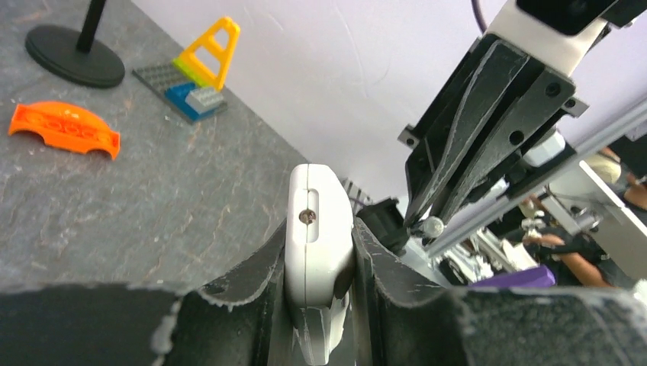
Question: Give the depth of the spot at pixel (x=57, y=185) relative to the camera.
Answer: Around 34.0 cm

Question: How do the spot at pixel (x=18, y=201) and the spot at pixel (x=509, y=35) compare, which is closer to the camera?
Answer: The spot at pixel (x=509, y=35)

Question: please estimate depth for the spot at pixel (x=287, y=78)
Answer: Around 74.3 cm

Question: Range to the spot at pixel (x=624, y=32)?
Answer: Around 59.4 cm

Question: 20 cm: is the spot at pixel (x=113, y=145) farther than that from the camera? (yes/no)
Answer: Yes

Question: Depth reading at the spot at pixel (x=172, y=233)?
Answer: Around 39.7 cm

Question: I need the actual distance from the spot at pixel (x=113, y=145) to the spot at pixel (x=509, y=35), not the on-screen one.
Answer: Around 42.8 cm

